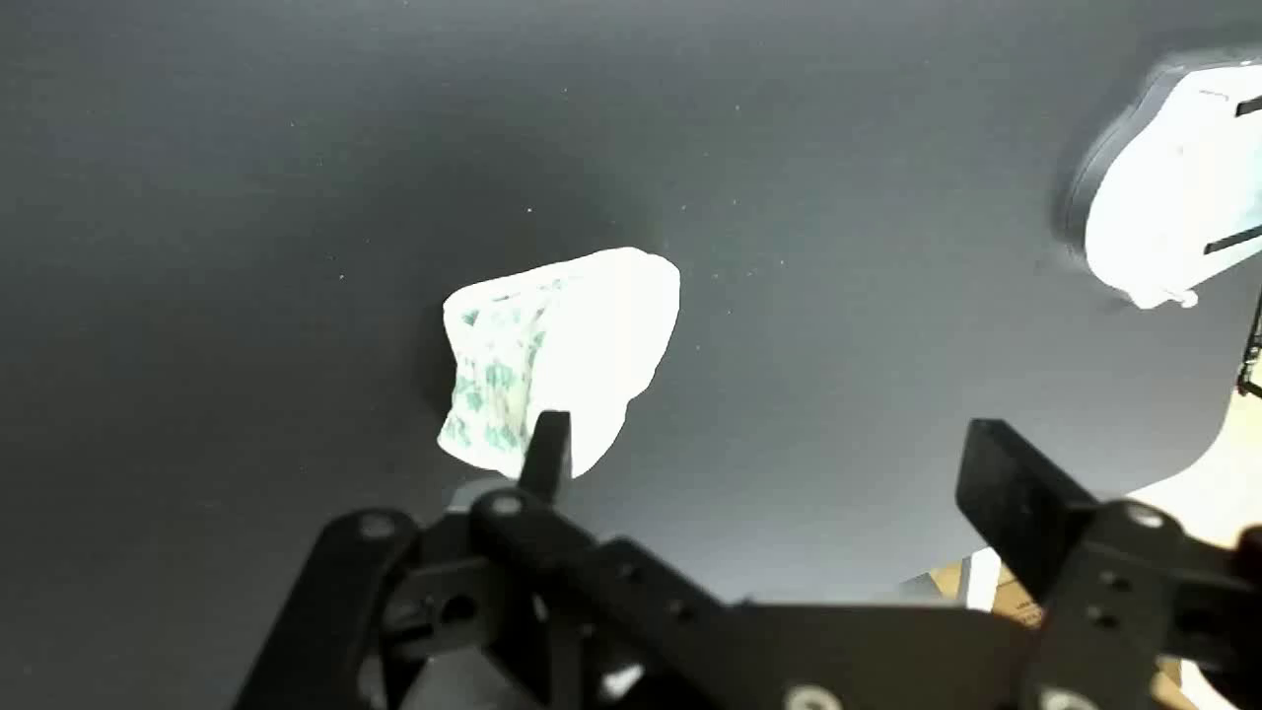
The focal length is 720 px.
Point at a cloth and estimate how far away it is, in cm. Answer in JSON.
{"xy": [558, 328], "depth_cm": 40.0}
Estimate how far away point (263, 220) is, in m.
0.414
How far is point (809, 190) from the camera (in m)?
0.493
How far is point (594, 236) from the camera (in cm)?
46.9
